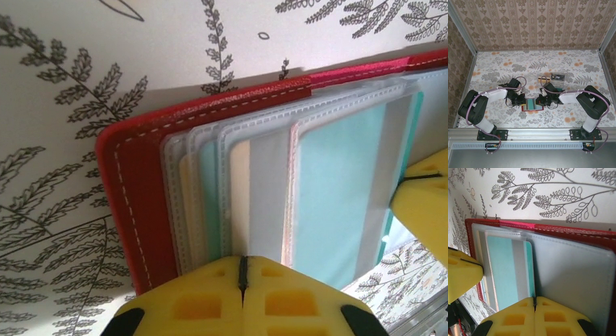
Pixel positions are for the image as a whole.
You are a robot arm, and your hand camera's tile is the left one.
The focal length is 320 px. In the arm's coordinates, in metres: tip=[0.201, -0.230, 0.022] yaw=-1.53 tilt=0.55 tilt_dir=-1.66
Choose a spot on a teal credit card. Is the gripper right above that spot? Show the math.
Teal credit card: at (330, 189)
Where the gripper would land: (222, 246)
Gap right in the image ≈ 0.034 m
Gap up in the image ≈ 0.017 m
Image right, in the arm's axes = (cos(yaw), sin(yaw)) = (cos(-1.53), sin(-1.53)) = (0.041, -0.999)
Image up, in the arm's axes = (-sin(yaw), cos(yaw)) = (0.999, 0.041)
Move = gap right × image right + gap up × image up = 0.034 × (0.041, -0.999) + 0.017 × (0.999, 0.041) = (0.018, -0.033) m
Target = tip + move = (0.201, -0.230) + (0.018, -0.033) = (0.219, -0.263) m
Distance to move = √(0.018² + (-0.033)²) = 0.038 m
Lined up (within 0.02 m)? 0.038 ≥ 0.02, so no
